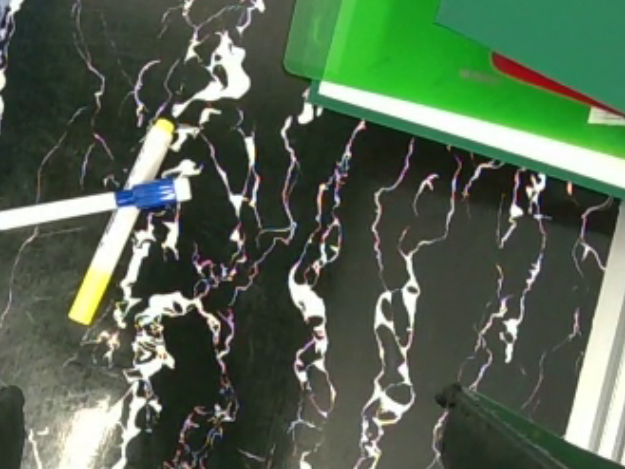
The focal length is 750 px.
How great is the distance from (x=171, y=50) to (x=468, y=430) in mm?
351

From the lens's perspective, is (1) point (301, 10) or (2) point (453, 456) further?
(1) point (301, 10)

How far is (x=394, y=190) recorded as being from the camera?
456 millimetres

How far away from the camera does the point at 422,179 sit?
18.16 inches

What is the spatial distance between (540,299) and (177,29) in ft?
0.889

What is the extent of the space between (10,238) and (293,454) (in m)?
0.202

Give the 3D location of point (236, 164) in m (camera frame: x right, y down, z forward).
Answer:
(-0.045, -0.040, 0.435)

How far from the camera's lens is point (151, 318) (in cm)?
41.3

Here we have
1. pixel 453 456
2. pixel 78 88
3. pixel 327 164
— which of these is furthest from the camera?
pixel 327 164

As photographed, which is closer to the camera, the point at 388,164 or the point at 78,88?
the point at 78,88

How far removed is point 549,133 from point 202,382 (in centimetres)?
25.8

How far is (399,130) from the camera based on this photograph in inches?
18.04

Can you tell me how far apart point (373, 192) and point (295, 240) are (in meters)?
0.056

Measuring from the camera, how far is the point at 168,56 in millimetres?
434

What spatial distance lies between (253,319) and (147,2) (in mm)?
193

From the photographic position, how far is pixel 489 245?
1.529 feet

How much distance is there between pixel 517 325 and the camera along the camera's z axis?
464 mm

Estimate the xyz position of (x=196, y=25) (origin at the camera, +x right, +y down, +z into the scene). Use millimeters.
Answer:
(-68, -121, 440)

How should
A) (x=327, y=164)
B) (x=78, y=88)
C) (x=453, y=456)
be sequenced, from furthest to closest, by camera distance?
(x=327, y=164) → (x=78, y=88) → (x=453, y=456)

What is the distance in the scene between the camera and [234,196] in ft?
1.419

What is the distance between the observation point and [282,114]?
1.461 feet

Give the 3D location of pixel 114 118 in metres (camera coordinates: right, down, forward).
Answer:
(-0.113, -0.066, 0.422)

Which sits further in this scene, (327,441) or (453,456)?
(327,441)
